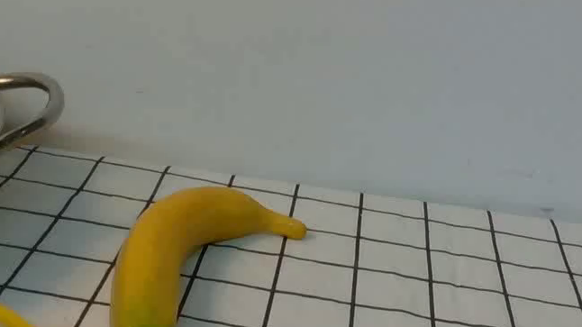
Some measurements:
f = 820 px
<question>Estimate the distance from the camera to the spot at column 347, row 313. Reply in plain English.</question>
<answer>The depth is 45.1 cm.</answer>
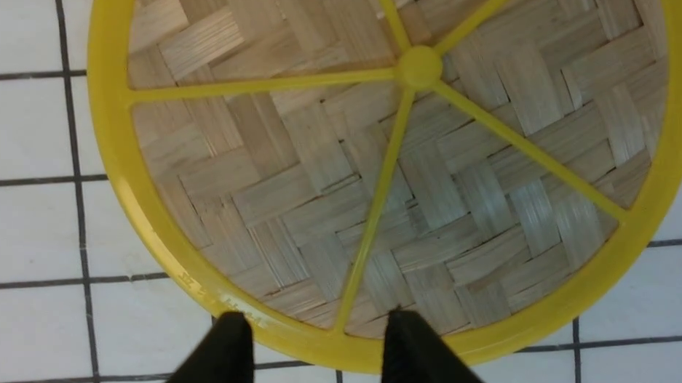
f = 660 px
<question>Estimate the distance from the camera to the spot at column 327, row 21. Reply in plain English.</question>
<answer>The depth is 21.7 cm.</answer>
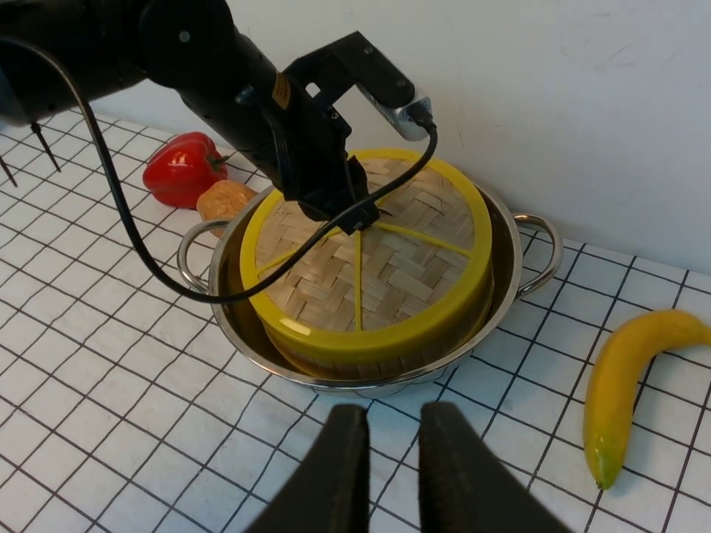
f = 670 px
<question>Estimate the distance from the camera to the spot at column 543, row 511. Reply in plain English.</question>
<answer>The depth is 8.1 cm.</answer>
